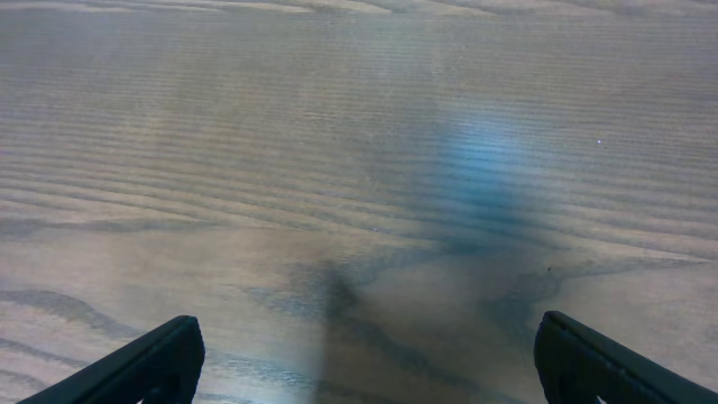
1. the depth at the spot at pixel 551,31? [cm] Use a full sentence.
The distance from the camera to the spot at pixel 551,31 is 25.3 cm.
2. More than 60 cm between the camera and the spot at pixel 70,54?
No.
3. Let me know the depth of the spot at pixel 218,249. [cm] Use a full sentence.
The spot at pixel 218,249 appears at a camera distance of 20.2 cm.
